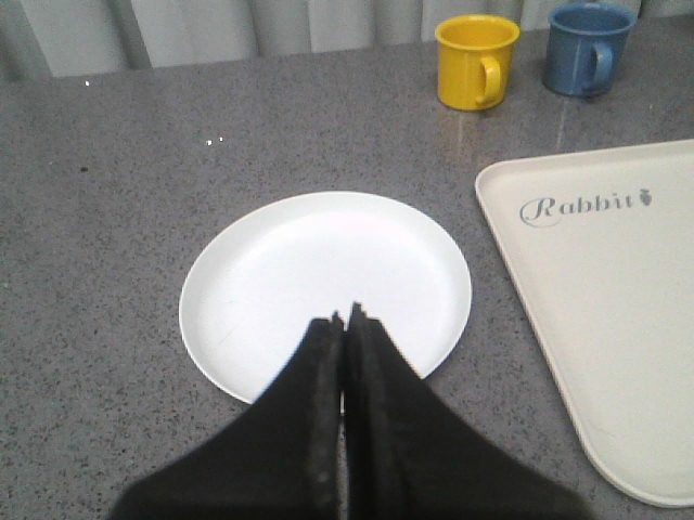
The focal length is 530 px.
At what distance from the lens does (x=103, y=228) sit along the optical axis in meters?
0.432

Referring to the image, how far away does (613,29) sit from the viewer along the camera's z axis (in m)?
0.506

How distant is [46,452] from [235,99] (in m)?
0.395

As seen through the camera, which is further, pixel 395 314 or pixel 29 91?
pixel 29 91

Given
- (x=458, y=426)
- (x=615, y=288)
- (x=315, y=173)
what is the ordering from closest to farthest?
(x=458, y=426), (x=615, y=288), (x=315, y=173)

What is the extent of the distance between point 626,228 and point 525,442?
18.4cm

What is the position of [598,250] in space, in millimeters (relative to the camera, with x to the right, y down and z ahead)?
(170, 10, 364)

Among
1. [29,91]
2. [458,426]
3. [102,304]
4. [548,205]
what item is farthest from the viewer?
[29,91]

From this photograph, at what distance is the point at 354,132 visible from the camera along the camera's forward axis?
0.510 m

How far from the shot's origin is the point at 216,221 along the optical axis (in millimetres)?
428

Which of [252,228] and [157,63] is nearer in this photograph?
[252,228]

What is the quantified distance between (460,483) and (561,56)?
53.3 centimetres

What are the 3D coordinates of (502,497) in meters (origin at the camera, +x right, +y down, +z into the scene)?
(0.017, 0.029, 0.059)

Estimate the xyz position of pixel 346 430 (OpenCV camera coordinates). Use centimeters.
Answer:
(0.0, 4.0, 10.9)

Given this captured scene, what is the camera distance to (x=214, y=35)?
2.073ft

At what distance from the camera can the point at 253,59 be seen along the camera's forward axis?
65.2cm

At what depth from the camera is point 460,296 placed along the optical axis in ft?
1.091

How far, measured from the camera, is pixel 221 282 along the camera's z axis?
36.9cm

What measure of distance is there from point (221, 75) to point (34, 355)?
1.286 ft

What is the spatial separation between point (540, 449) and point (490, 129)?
305 mm

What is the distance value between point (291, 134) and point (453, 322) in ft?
0.893

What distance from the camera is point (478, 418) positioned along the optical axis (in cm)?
28.6
